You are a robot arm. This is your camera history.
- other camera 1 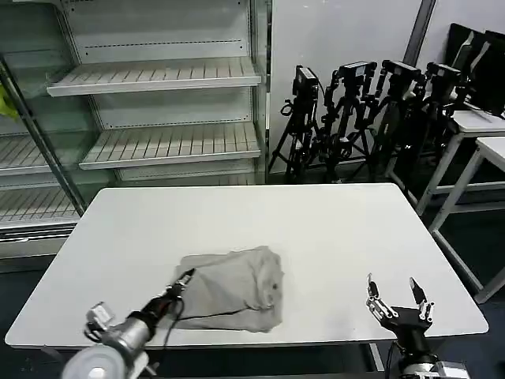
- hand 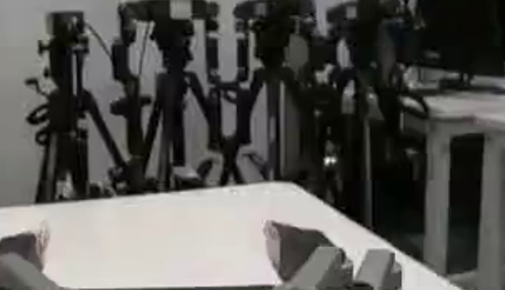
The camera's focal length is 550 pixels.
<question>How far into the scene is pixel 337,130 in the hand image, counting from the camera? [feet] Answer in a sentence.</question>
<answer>By my estimate, pixel 337,130 in the hand image is 4.8 ft from the camera.</answer>
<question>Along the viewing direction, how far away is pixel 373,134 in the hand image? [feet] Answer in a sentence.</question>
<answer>From where the picture was taken, pixel 373,134 in the hand image is about 4.9 ft away.</answer>
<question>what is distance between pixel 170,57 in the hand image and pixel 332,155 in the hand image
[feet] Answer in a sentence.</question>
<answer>Between pixel 170,57 in the hand image and pixel 332,155 in the hand image, the distance is 1.5 ft.</answer>
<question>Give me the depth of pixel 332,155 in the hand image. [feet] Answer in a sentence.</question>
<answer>Pixel 332,155 in the hand image has a depth from the camera of 4.4 ft.</answer>
